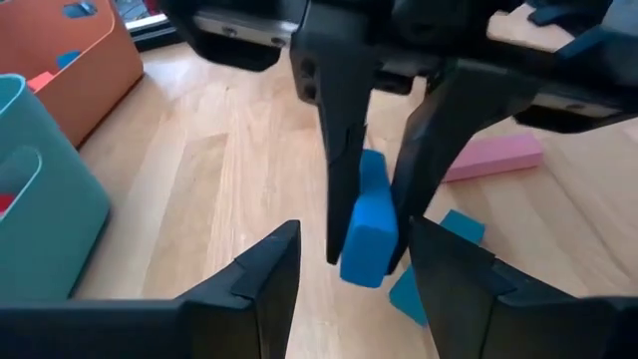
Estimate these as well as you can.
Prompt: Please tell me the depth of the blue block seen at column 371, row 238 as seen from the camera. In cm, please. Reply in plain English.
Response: In camera coordinates, the blue block seen at column 371, row 238 has a depth of 10 cm.

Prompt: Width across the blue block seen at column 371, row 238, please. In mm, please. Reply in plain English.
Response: The blue block seen at column 371, row 238 measures 15 mm across.

